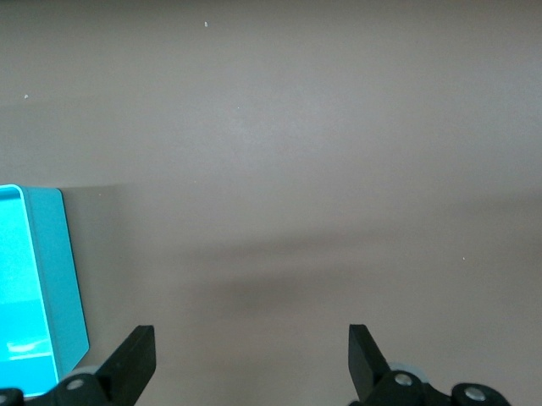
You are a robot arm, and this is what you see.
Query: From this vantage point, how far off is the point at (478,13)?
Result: 21.2 inches
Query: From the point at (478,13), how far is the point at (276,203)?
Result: 18.1 inches
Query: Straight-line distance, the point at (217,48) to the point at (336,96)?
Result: 8.4 inches
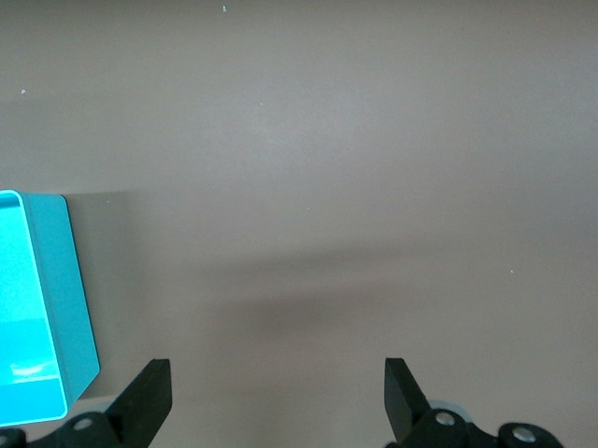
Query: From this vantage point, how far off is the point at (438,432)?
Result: 3.9 inches
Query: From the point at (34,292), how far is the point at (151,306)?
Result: 7.4 inches
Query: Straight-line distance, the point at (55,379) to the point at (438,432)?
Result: 27.2 inches
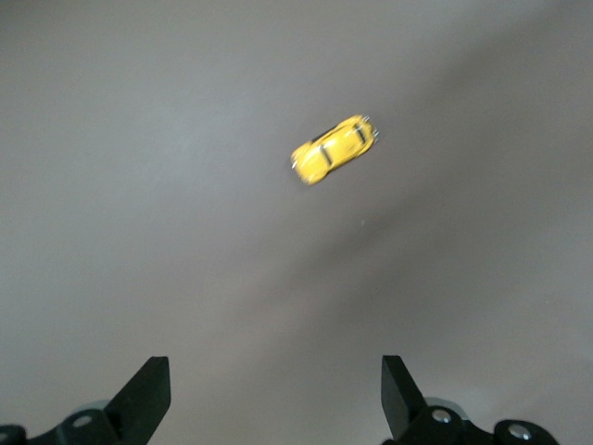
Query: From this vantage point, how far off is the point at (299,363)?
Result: 20.3 inches
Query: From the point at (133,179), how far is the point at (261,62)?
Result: 8.5 inches
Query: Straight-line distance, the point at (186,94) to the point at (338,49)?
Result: 7.7 inches
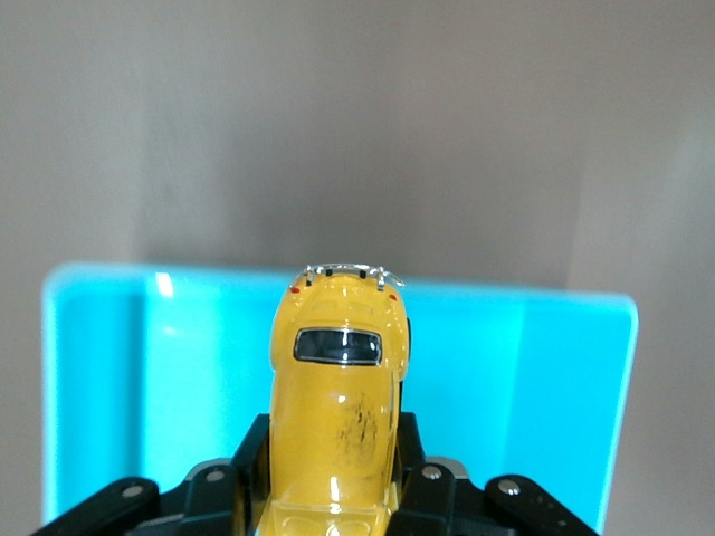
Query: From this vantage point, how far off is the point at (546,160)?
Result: 13.6 inches
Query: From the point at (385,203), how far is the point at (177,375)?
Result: 7.3 inches
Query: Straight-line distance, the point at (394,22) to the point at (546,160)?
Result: 6.2 inches
